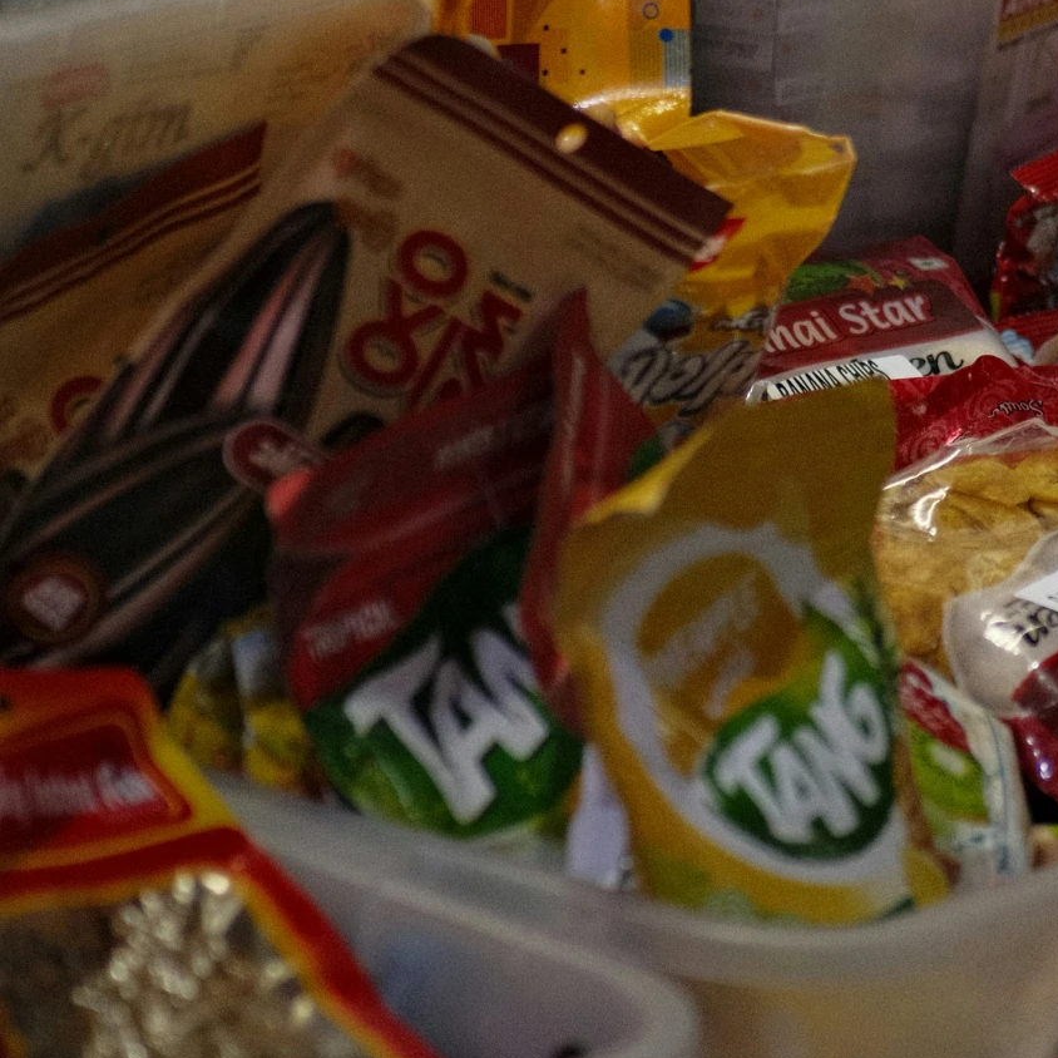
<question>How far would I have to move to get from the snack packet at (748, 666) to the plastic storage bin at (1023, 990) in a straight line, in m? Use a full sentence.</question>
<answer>The snack packet at (748, 666) and the plastic storage bin at (1023, 990) sit about 0.15 m from each other.</answer>
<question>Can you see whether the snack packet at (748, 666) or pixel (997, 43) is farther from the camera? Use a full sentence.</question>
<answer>Comparing pixel (997, 43) and the snack packet at (748, 666), the more distant object is pixel (997, 43).</answer>
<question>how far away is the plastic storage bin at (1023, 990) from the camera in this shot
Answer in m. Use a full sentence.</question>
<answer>From the lens, the plastic storage bin at (1023, 990) is about 1.66 m away.</answer>
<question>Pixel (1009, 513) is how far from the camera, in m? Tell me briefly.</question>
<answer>The z-distance from the camera to pixel (1009, 513) is 1.86 m.</answer>
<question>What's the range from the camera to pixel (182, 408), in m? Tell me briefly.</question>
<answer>Pixel (182, 408) has a depth from the camera of 1.65 m.</answer>
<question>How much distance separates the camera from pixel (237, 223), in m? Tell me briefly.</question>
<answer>The range from the camera to pixel (237, 223) is 1.72 m.</answer>
